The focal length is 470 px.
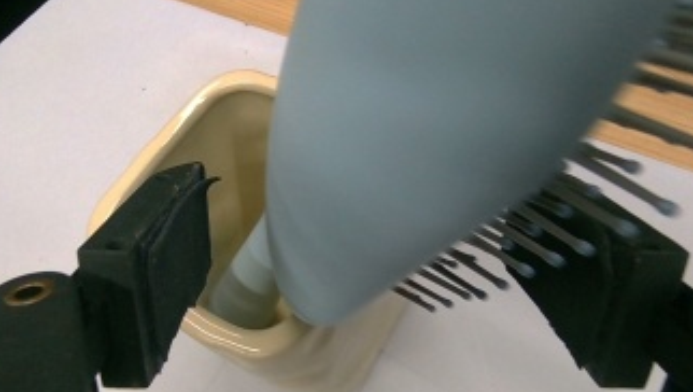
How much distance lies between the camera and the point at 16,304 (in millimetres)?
61

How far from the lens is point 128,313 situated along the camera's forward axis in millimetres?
68

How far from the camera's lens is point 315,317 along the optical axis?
10.2 centimetres

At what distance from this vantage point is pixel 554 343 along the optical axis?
20.7cm

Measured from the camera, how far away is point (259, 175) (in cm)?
19.6

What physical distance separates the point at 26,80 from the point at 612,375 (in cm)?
40.8

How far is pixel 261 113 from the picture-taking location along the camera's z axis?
16.9 centimetres

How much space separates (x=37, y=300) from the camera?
0.203ft

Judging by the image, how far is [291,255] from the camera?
9.4 cm

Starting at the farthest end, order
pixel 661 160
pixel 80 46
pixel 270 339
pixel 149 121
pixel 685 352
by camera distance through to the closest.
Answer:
pixel 80 46 → pixel 149 121 → pixel 661 160 → pixel 270 339 → pixel 685 352

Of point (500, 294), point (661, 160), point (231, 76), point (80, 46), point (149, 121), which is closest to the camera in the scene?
point (231, 76)

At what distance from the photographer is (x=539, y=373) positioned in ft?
0.663

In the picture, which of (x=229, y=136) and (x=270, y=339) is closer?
(x=270, y=339)

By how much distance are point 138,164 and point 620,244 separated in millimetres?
133

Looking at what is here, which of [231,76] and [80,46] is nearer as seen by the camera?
[231,76]

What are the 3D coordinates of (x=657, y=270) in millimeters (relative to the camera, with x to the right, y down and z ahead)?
(46, 11, 72)

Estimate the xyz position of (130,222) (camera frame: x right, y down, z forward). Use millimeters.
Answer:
(-35, 4, 73)

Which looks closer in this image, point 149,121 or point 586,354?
point 586,354

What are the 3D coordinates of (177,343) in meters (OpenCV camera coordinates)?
(-0.083, 0.072, 0.226)

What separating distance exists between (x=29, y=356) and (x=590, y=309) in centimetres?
8.3

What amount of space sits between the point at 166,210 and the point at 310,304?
0.037 meters

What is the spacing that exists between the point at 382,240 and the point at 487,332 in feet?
0.517
